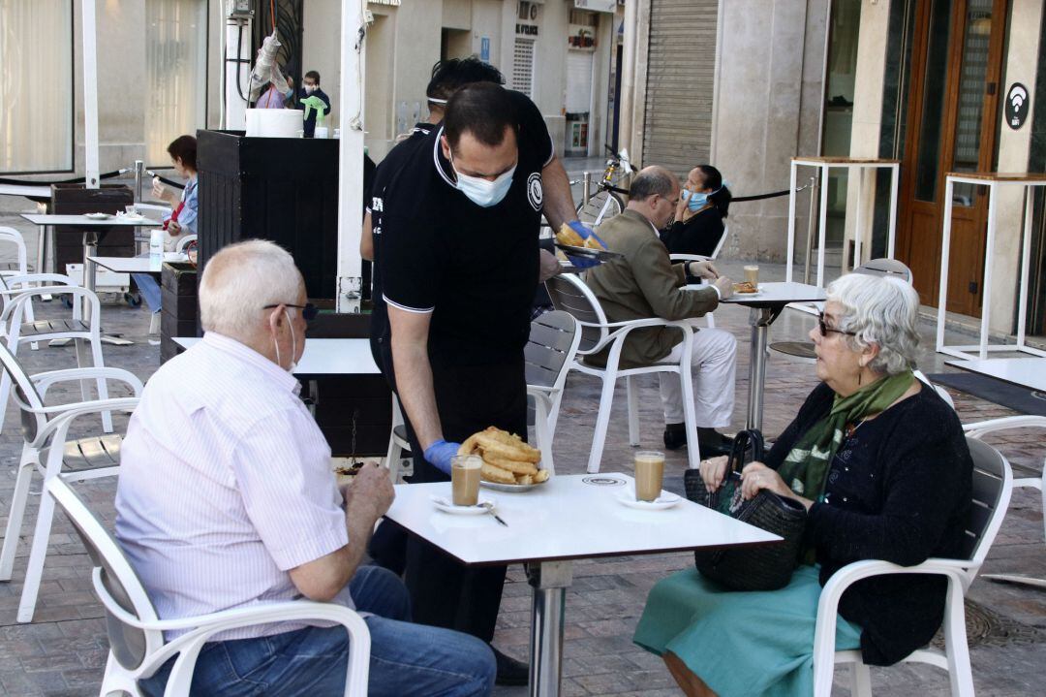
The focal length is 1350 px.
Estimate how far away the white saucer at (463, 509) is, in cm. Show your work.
Opposite edges: (432, 504), (496, 509)
Physical size: about 14.2 cm
Size in the image = sqrt((496 - 432)^2 + (509 - 504)^2) = 64 px
Distance from the camera = focal length * physical size / size in the image = 1350 * 14.2 / 64 = 299.5 cm
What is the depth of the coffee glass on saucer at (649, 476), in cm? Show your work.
Opposite edges: (649, 451), (649, 502)
Physical size: about 11.9 cm
Size in the image = 502 - 451 = 51 px
Distance from the camera = focal length * physical size / size in the image = 1350 * 11.9 / 51 = 315.0 cm
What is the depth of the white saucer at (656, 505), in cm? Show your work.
Opposite edges: (617, 496), (682, 502)
Physical size: about 15.4 cm
Size in the image = sqrt((682 - 617)^2 + (502 - 496)^2) = 65 px
Distance from the camera = focal length * physical size / size in the image = 1350 * 15.4 / 65 = 319.8 cm
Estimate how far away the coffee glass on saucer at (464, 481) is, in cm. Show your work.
Opposite edges: (467, 454), (464, 506)
Physical size: about 11.7 cm
Size in the image = sqrt((467 - 464)^2 + (506 - 454)^2) = 52 px
Distance from the camera = focal length * physical size / size in the image = 1350 * 11.7 / 52 = 303.7 cm
